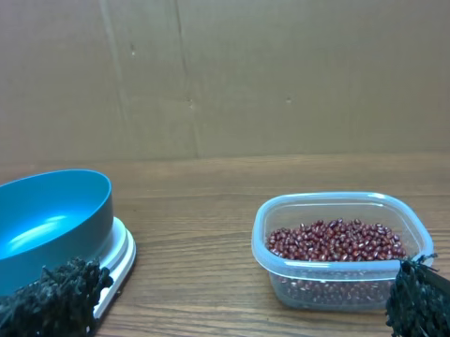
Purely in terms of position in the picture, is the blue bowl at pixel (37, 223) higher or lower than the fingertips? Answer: The blue bowl at pixel (37, 223) is higher in the picture.
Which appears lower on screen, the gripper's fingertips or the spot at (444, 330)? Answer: The spot at (444, 330) is lower in the photo.
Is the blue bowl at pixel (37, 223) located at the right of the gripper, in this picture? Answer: nope
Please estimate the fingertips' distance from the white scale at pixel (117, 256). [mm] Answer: It's 290 millimeters.
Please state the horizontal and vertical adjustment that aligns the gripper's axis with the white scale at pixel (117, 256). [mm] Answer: It's 148 millimeters to the left and 160 millimeters down.
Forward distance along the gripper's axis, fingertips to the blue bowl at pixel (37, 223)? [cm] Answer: Approx. 23.9 centimeters.
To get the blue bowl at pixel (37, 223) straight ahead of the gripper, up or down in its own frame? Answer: To aim directly at the blue bowl at pixel (37, 223), the end effector must shift, in its own frame, down.
